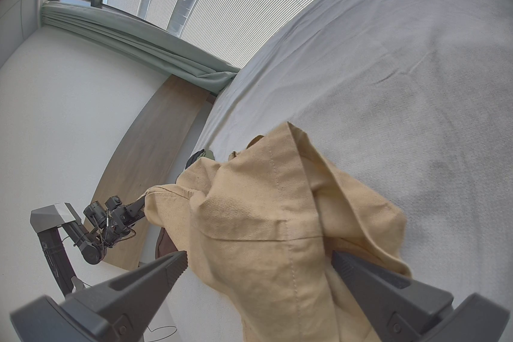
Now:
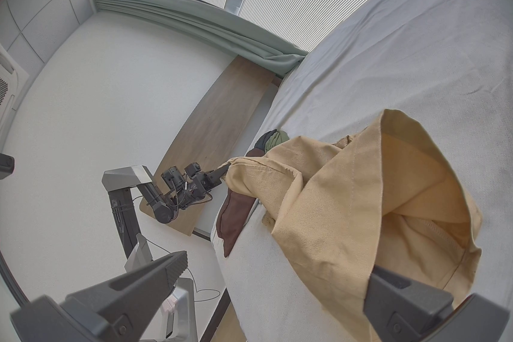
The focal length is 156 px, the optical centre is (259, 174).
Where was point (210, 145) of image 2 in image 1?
[144, 171]
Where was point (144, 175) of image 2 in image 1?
[67, 214]
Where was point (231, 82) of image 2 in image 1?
[163, 103]
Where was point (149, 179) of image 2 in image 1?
[72, 217]
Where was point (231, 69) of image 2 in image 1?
[164, 89]
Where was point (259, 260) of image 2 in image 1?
[192, 292]
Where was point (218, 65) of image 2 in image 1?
[151, 85]
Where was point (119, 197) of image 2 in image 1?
[48, 239]
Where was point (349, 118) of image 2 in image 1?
[259, 131]
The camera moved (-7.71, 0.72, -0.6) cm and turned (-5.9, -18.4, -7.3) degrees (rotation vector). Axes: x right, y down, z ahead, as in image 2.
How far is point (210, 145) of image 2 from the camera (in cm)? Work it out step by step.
Match in image 1: (144, 171)
Lens distortion: too large to triangulate
Estimated depth: about 102.9 cm
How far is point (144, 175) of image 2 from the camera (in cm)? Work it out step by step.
Match in image 1: (67, 214)
Lens distortion: too large to triangulate
Estimated depth: about 39.1 cm
